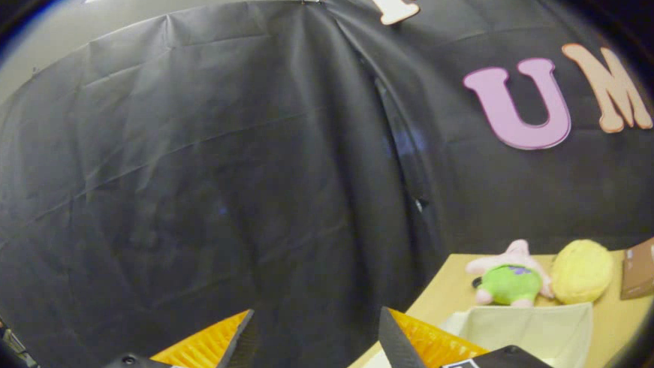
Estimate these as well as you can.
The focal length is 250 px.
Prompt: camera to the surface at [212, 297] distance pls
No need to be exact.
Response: Depth: 46 centimetres.

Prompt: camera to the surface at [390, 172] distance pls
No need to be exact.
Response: Depth: 80 centimetres.

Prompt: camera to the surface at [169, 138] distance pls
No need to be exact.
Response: Depth: 48 centimetres.

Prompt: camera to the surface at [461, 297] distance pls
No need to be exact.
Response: Depth: 46 centimetres.

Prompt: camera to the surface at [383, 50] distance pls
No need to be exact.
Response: Depth: 82 centimetres.

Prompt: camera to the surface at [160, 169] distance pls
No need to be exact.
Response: Depth: 46 centimetres.

